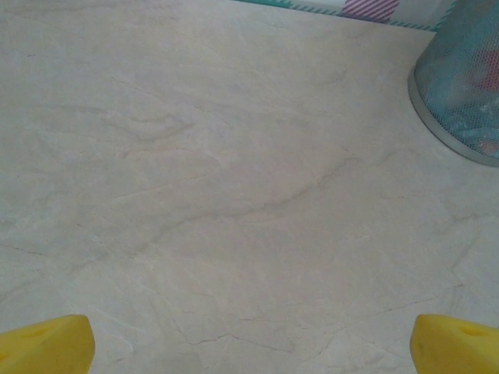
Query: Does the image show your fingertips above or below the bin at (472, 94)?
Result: below
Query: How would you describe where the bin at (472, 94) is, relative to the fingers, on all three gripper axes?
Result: right: 0.257 m, then up: 0.020 m, then forward: 0.331 m
